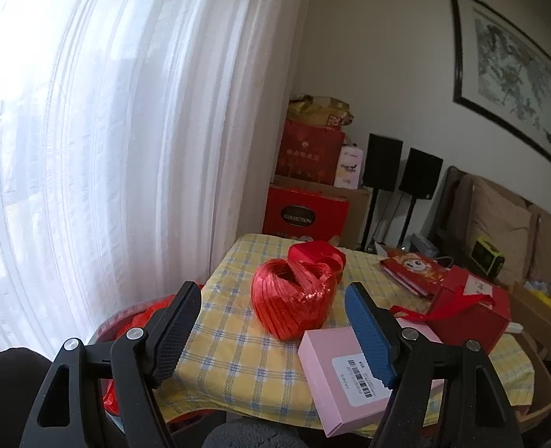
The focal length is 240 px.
Which sits closer to the camera, the yellow checked cloth near (228, 345) or the red paper bag near (410, 271), in this frame? The yellow checked cloth.
Which sits closer to the camera, the white curtain near (119, 127) or the pink box near (336, 376), in this frame? The pink box.
Which sits closer to the camera, the surface at (287, 410) or the surface at (139, 302), in this frame? The surface at (287, 410).
Which sits closer to the camera, the surface at (350, 25) or the surface at (176, 181), in this frame? The surface at (176, 181).
Which sits closer to the camera, the surface at (332, 149) or the surface at (176, 61), in this frame? The surface at (176, 61).
